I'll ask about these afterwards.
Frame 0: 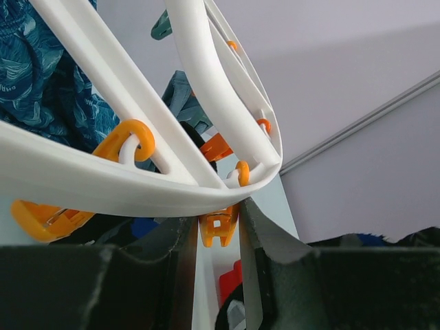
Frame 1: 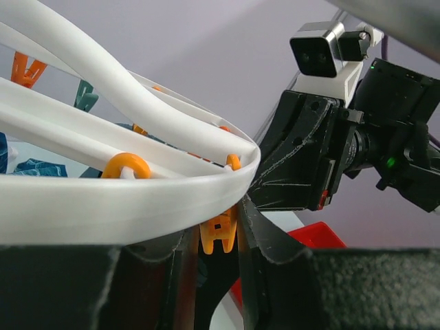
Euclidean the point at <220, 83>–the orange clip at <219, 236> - 75.2cm
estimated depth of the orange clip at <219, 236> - 12.9cm
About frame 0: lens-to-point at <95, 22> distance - 10.1cm
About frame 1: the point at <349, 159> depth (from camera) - 25.8cm
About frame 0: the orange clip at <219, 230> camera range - 13.4cm
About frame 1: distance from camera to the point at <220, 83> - 83.0cm
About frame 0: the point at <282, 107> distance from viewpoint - 84.6cm
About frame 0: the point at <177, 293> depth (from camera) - 7.8cm
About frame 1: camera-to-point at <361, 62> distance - 23.1cm
